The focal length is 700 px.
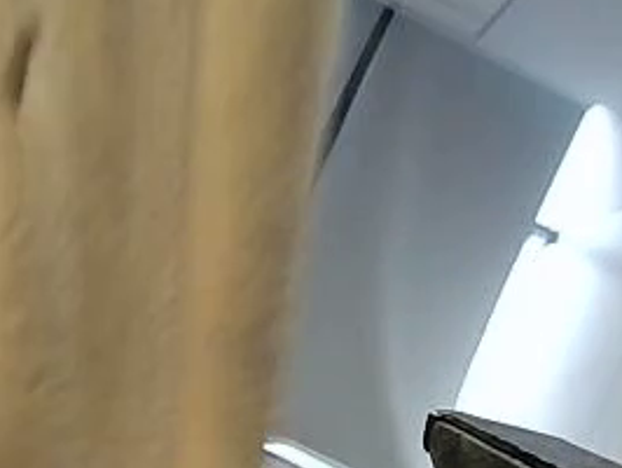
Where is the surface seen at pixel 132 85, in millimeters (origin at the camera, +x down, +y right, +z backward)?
(-12, -15, -60)

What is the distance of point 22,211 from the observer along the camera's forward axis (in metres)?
0.06

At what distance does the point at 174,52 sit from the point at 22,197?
17 millimetres

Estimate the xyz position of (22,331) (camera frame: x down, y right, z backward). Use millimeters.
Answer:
(9, -26, -62)

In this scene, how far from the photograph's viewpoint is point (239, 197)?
0.07 metres

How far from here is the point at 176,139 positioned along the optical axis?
0.204ft

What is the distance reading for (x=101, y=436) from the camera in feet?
0.22

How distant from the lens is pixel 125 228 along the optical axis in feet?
0.20

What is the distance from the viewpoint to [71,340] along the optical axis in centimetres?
6.3

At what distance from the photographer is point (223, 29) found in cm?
6.1

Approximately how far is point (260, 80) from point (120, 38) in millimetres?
12

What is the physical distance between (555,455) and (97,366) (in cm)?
4.7

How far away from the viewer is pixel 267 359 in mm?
71

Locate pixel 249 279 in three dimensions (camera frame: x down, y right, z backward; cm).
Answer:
(0.4, -0.6, -6.7)

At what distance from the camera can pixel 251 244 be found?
0.217ft
